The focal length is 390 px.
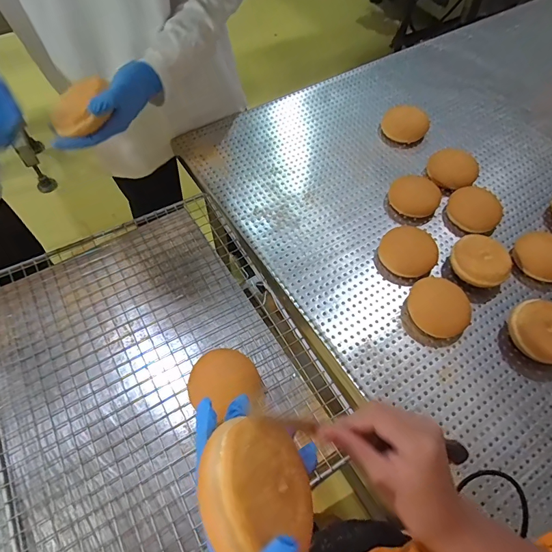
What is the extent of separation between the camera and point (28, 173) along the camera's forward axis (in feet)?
5.78

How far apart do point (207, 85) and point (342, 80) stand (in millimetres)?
390

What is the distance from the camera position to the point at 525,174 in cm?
83.6

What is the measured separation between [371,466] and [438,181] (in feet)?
2.26

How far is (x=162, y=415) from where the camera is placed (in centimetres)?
54.9

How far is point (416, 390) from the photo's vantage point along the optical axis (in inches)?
22.47

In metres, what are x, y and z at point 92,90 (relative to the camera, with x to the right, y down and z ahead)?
(-0.254, -0.257, 0.535)

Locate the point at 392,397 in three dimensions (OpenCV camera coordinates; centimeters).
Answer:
(17.0, 17.7, 56.4)

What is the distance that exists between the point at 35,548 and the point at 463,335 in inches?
25.55

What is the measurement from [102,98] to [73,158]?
1.83 m

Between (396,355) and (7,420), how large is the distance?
567 mm

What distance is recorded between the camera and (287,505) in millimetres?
265

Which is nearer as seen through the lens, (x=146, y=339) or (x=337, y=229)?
(x=146, y=339)

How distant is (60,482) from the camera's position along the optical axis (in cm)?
49.6

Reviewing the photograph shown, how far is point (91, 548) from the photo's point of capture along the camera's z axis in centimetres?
46.1

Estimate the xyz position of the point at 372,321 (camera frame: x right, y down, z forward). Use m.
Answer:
(0.158, 0.074, 0.632)

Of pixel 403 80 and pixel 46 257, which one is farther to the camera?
pixel 403 80

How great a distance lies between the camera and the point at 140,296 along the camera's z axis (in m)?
0.65

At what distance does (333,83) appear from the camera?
1.00 meters

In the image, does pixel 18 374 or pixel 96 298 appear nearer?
pixel 18 374

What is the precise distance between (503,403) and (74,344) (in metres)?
0.66

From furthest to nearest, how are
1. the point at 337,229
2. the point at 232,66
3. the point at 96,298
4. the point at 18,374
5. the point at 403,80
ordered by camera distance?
the point at 403,80 > the point at 232,66 > the point at 337,229 > the point at 96,298 > the point at 18,374

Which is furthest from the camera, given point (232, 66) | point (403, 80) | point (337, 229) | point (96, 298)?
point (403, 80)
